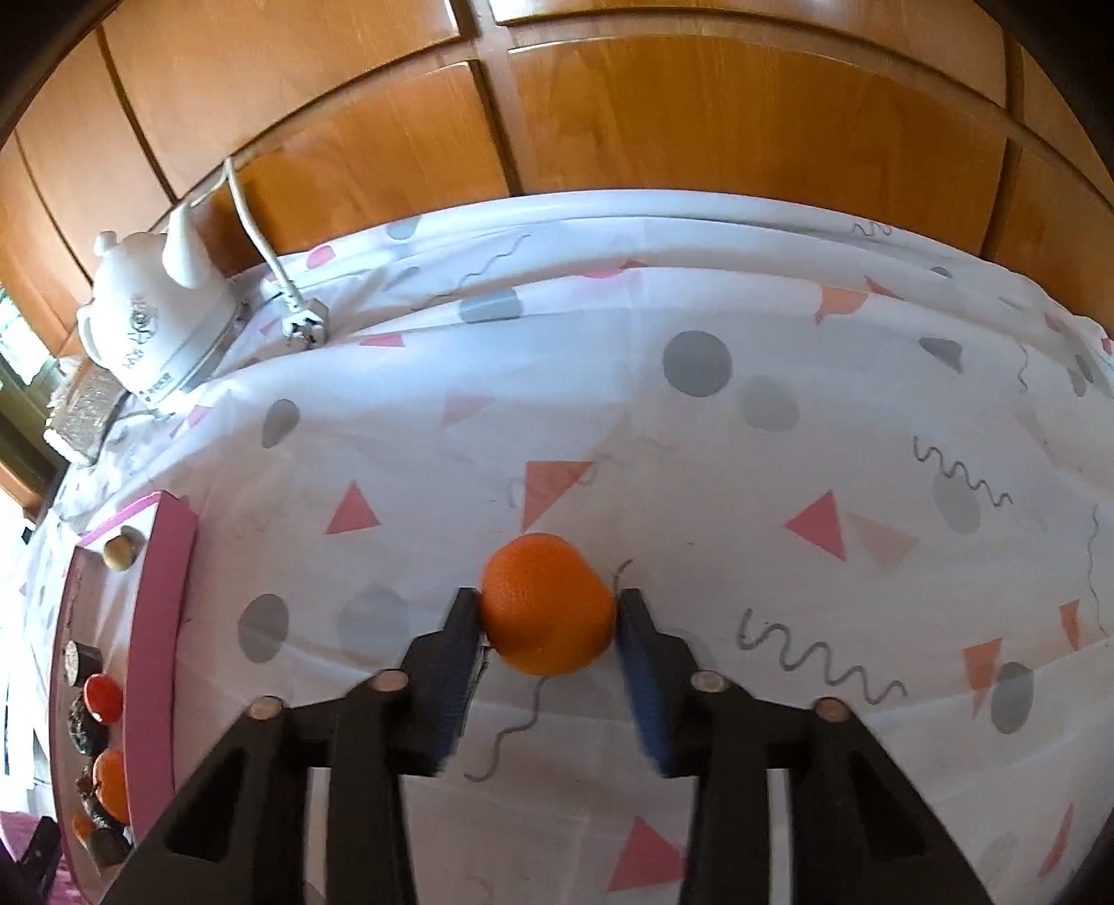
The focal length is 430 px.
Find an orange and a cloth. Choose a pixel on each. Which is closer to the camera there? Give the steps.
Orange: pixel (547, 610), depth ≈ 10.2 cm
Cloth: pixel (837, 438), depth ≈ 14.5 cm
Depths: 10.2 < 14.5
Answer: orange
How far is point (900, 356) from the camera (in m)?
0.142
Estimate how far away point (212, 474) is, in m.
0.200
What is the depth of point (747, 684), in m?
0.110
